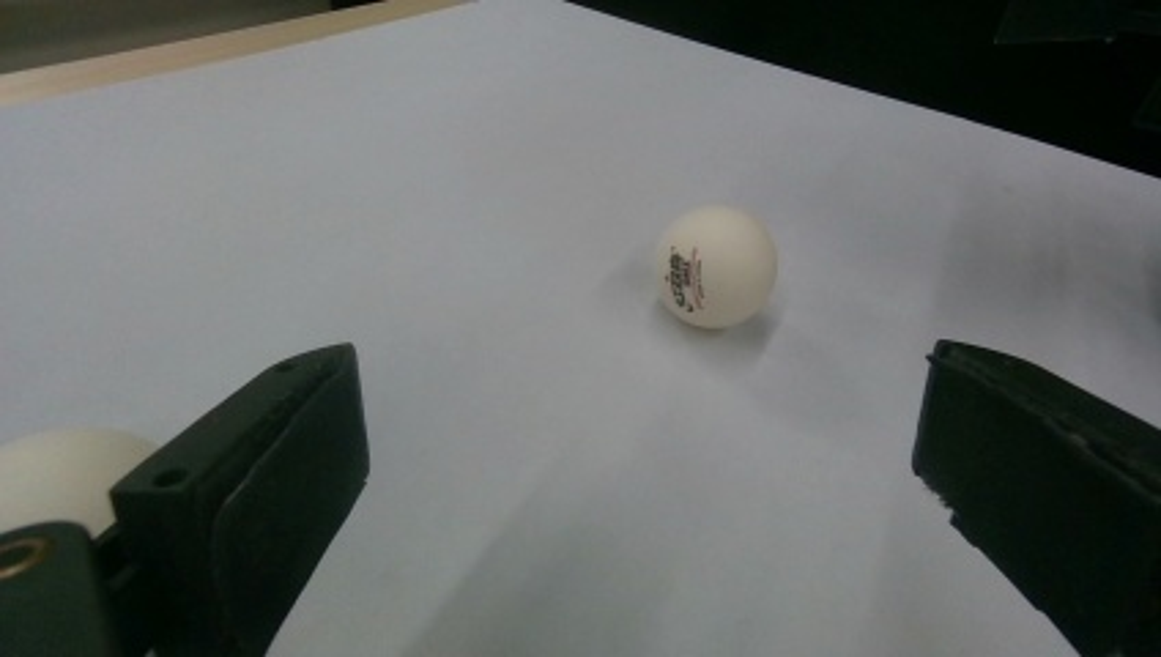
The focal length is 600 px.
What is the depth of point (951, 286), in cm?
24.0
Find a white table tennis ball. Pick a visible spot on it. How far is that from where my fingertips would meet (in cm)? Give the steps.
Where the fingertips would meet: at (631, 368), depth ≈ 11.4 cm
White table tennis ball: at (716, 269), depth ≈ 17.8 cm
Ahead = object depth - fingertip depth = 17.8 - 11.4 = 6.4 cm
Right of the fingertips ≈ 3.1 cm
Down from the fingertips ≈ -2.5 cm
Distance = √(ahead² + right² + down²) = √(6.4² + 3.1² + (-2.5)²) = 7.5 cm
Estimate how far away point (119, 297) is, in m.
0.19
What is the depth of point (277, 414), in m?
0.07
